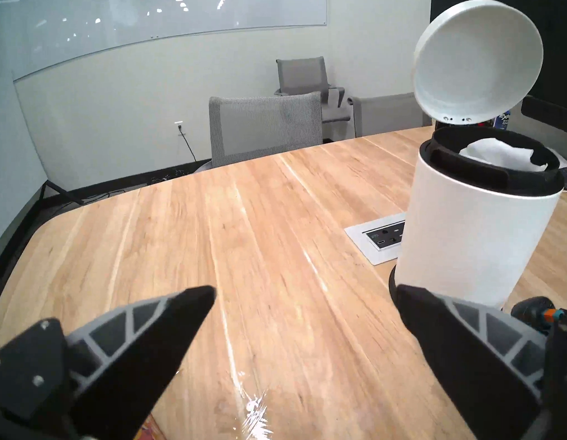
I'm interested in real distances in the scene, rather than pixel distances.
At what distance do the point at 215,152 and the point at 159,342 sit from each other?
3.702 ft

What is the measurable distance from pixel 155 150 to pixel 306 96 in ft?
6.487

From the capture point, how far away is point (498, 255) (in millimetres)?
251

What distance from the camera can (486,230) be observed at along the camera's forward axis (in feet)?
0.796

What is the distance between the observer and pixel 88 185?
246.5cm

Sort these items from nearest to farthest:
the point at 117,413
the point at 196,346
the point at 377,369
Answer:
the point at 117,413
the point at 377,369
the point at 196,346

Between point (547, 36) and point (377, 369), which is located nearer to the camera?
point (377, 369)

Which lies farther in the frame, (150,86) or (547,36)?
(150,86)

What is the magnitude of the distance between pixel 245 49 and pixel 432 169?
2.495 m

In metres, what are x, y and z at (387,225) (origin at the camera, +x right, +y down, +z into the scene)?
(0.224, 0.012, 0.565)

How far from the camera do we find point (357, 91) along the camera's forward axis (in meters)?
2.147

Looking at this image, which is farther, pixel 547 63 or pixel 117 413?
pixel 547 63

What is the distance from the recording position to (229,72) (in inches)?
91.24

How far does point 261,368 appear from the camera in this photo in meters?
0.345

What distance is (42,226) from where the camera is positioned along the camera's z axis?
0.715 metres

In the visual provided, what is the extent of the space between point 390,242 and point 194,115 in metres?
2.382

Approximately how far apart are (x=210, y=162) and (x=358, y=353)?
98.9cm

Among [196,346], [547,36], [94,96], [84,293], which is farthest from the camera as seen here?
[94,96]

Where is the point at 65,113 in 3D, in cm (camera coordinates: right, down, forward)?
(-188.3, -89.7, 208.4)

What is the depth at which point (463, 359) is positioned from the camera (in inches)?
2.62

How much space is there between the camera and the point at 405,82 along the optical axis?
5.209 feet

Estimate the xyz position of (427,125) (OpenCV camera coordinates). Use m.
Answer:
(0.699, -0.462, 1.225)

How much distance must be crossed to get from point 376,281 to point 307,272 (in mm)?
119
